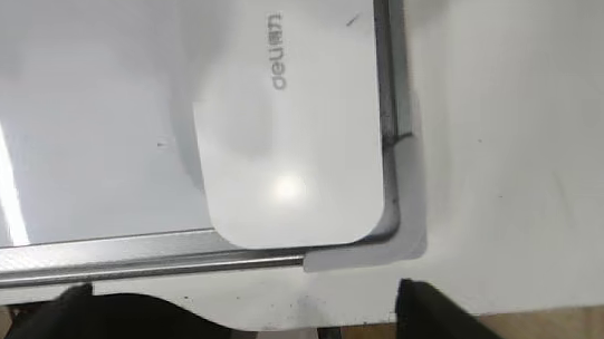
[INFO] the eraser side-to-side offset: right: 0.017 m
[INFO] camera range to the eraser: 0.179 m
